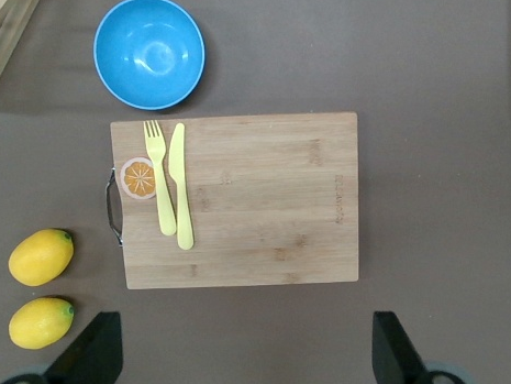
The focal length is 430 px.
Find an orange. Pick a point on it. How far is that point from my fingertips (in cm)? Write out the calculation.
Where the fingertips would meet: at (248, 321), depth ≈ 16.4 cm
Orange: at (135, 172), depth ≈ 57.2 cm
Ahead = object depth − fingertip depth = 57.2 − 16.4 = 40.8 cm
Right of the fingertips ≈ -17.7 cm
Down from the fingertips ≈ -4.6 cm
Straight-line distance = √(ahead² + right² + down²) = √(40.8² + (-17.7)² + (-4.6)²) = 44.7 cm
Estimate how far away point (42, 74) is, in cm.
57.0
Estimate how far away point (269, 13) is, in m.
0.56
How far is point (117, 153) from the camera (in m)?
0.57
